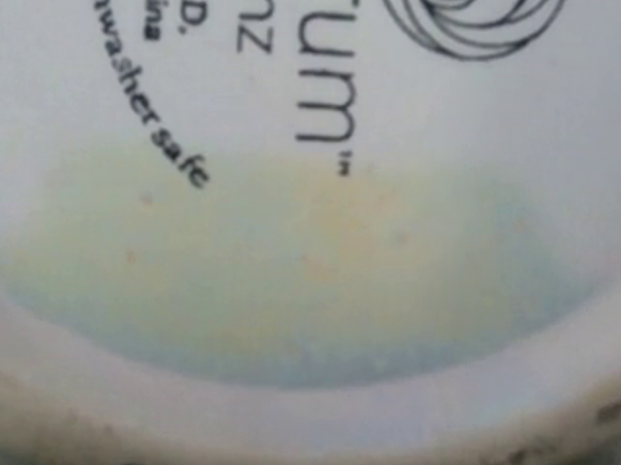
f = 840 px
Compute the norm of the vector from point (80, 349) to point (16, 92). In mm, please. No need to be exact. about 21mm
What's the range from the camera to point (16, 92) in mm? No need to be exact. about 66mm
Point (442, 432) to point (76, 255), how far in mm? No need to be exact. about 31mm
For this image, is point (76, 255) less than 120mm away from the camera? yes
distance from camera to point (442, 432) in mm? No need to be exact. about 65mm
